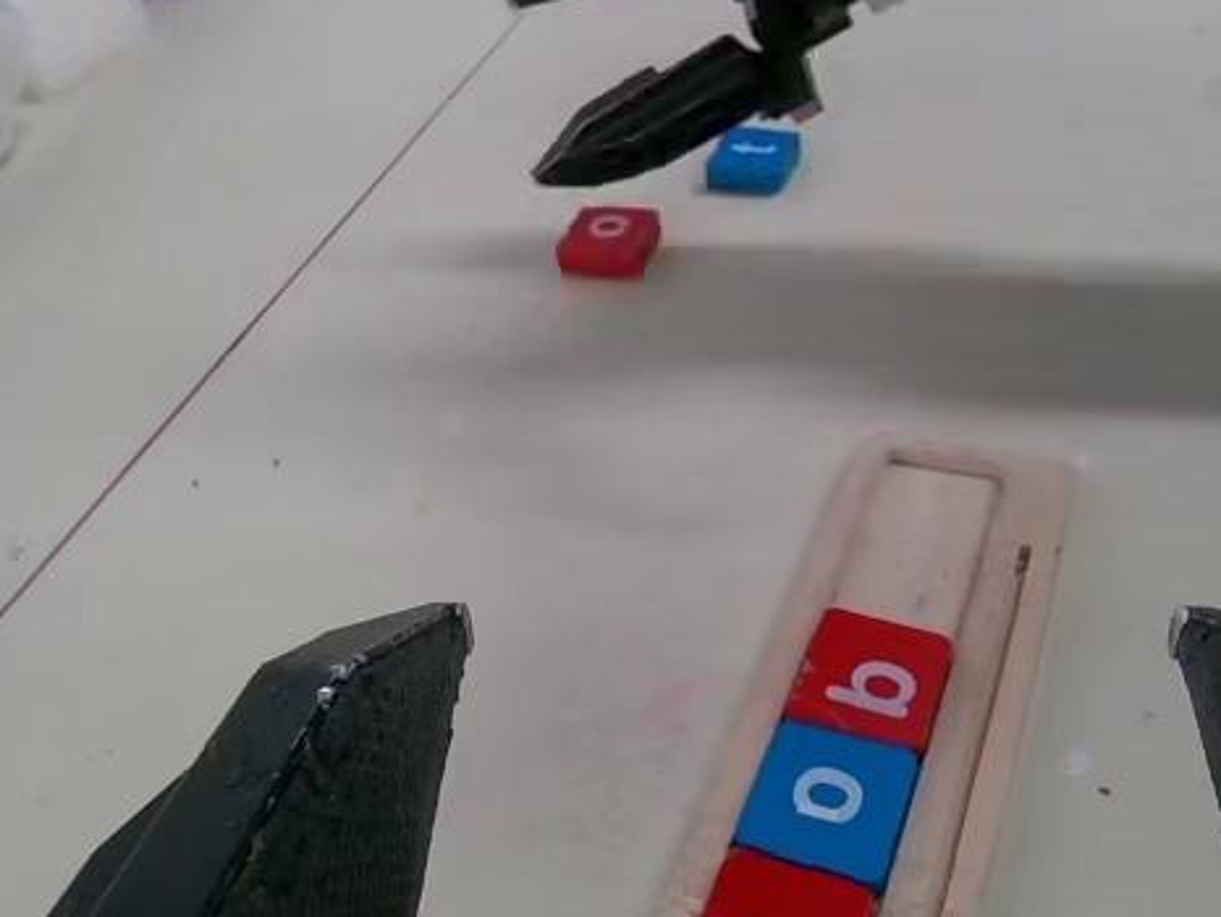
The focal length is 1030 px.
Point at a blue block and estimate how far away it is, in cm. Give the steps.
Position in the image: (755, 158)
Opposite edges: (711, 157), (795, 164)
Span in pixels = sqrt((795 - 711)^2 + (164 - 157)^2) = 84 px
Real span ≈ 3.1 cm
Depth = focal length * real span / span in pixels = 1030 * 3.1 / 84 = 38.0 cm
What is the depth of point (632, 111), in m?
0.295
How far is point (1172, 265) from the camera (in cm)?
32.9
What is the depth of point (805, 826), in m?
0.207
